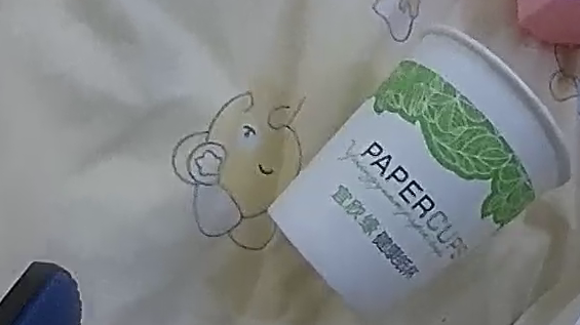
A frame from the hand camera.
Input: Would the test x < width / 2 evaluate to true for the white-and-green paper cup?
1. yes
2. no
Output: 2.
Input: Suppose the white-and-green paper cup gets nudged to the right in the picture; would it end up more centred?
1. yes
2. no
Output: 2.
